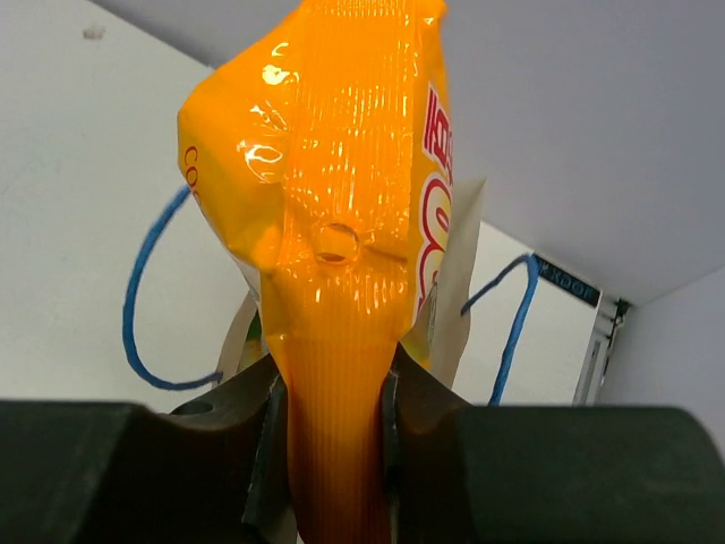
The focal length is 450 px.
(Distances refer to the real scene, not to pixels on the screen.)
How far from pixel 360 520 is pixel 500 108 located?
504mm

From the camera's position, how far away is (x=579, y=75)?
1.421 ft

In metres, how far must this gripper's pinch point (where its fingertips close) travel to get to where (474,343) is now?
0.436

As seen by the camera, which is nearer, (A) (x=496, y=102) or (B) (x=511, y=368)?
(A) (x=496, y=102)

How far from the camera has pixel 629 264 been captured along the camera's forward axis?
582 millimetres

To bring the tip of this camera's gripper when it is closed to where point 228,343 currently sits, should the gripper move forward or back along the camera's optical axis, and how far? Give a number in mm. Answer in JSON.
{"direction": "forward", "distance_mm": 290}

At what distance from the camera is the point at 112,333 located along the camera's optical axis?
47.7 centimetres

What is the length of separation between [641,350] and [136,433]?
25.73 inches

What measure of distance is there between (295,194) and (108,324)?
479mm

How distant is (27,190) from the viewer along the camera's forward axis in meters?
0.526

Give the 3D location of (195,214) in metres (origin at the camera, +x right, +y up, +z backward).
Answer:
(-0.210, 0.080, -0.554)

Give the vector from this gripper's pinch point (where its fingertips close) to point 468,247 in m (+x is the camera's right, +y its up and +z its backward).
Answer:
(0.074, 0.037, -0.137)

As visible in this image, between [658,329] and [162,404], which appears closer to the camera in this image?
[162,404]

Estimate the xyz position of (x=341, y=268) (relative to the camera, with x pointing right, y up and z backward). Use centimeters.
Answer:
(-0.4, 0.2, -8.7)

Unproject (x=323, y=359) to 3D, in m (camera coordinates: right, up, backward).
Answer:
(-0.008, -0.016, -0.087)

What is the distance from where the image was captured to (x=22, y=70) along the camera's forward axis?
59.8 centimetres

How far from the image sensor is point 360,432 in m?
0.090

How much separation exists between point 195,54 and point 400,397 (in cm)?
74.3

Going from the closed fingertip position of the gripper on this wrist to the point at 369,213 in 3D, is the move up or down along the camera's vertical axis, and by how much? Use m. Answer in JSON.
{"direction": "up", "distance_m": 0.029}

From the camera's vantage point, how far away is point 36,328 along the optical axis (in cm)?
46.5

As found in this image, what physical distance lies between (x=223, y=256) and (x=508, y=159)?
0.369m

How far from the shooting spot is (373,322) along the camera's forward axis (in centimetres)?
8.7

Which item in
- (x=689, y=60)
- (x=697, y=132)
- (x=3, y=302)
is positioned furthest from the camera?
(x=3, y=302)

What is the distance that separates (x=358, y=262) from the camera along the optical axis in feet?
0.285

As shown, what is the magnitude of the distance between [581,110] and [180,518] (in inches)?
20.58

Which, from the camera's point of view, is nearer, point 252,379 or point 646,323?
point 252,379

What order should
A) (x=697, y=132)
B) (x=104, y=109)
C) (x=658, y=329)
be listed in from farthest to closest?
(x=104, y=109)
(x=658, y=329)
(x=697, y=132)
